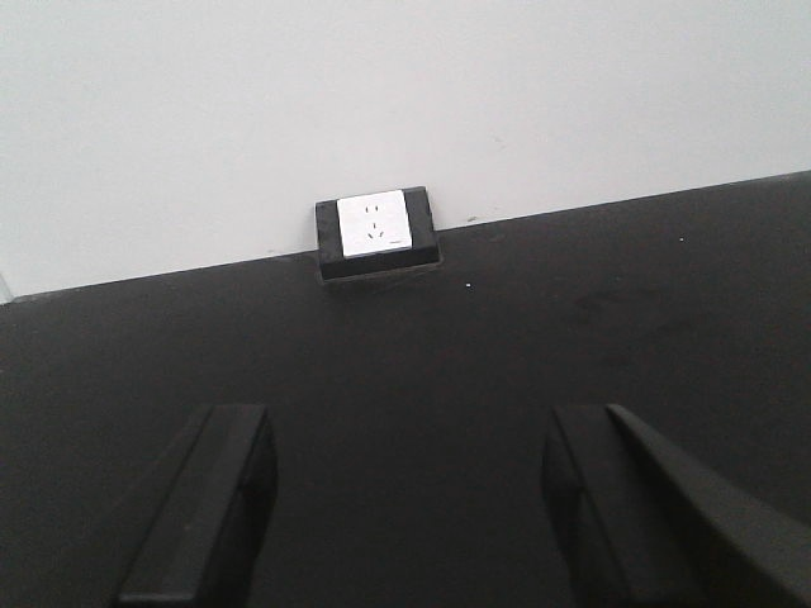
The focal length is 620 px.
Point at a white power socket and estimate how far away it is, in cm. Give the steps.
Position in the image: (373, 221)
Edges: (340, 229), (407, 218)
Size in pixels = √((407 - 340)² + (229 - 218)²) = 68 px
True size ≈ 8.3 cm
Depth = focal length × true size / size in pixels = 620 × 8.3 / 68 = 75.7 cm
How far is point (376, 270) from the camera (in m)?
0.761
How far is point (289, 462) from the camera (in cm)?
51.4
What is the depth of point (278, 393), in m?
0.594
